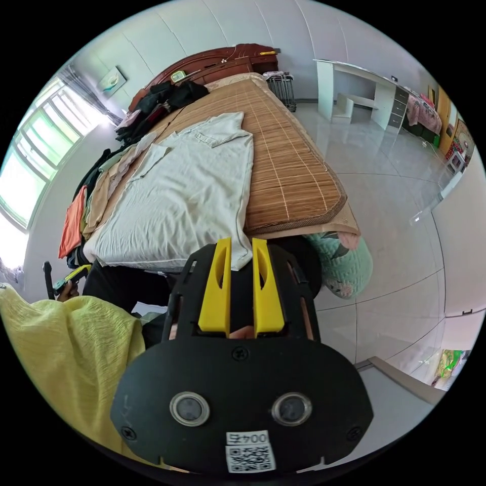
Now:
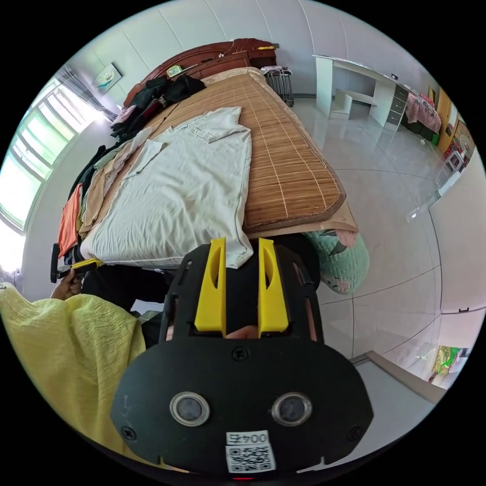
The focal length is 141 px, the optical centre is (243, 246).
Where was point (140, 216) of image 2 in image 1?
[144, 219]
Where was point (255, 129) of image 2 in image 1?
[257, 134]
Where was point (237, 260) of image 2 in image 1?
[238, 262]
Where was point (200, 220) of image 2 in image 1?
[202, 222]
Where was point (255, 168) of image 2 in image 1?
[257, 171]
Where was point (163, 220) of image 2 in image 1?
[165, 222]
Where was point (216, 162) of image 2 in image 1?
[219, 166]
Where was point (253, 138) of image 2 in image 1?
[255, 143]
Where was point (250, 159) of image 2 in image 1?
[252, 163]
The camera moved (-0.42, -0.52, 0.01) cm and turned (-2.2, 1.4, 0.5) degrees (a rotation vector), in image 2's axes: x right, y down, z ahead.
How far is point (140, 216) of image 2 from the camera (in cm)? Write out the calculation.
Same point in image 1: (144, 219)
Lens distortion: too large to triangulate
Estimated depth ≈ 31.0 cm
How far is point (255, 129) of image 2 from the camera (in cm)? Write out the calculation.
Same point in image 1: (257, 134)
Lens distortion: too large to triangulate
Estimated depth ≈ 34.9 cm
